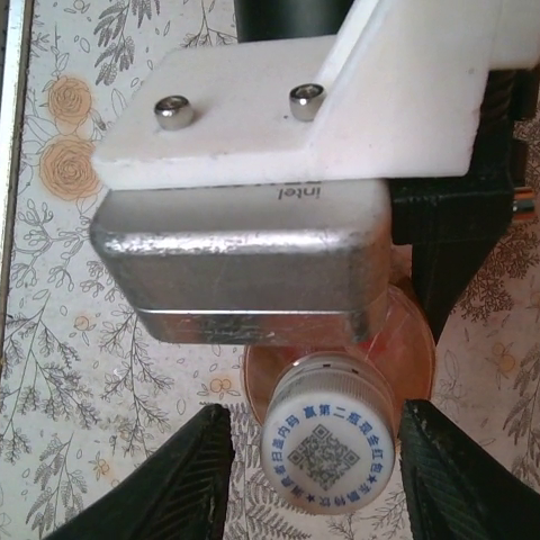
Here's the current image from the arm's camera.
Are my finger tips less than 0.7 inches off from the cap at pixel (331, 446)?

yes

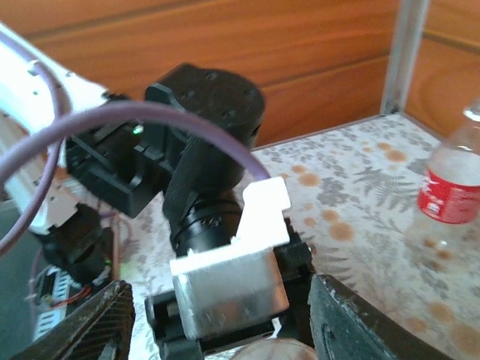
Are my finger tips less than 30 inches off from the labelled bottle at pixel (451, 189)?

yes

